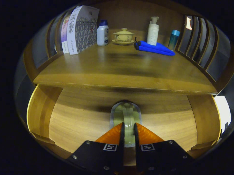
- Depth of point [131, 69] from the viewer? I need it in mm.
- about 136mm
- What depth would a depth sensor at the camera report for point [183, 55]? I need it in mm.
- about 240mm
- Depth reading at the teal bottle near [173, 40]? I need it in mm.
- about 207mm
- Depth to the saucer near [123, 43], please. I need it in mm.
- about 250mm
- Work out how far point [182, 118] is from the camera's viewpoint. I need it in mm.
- about 159mm
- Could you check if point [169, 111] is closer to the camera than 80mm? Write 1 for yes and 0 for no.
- 0
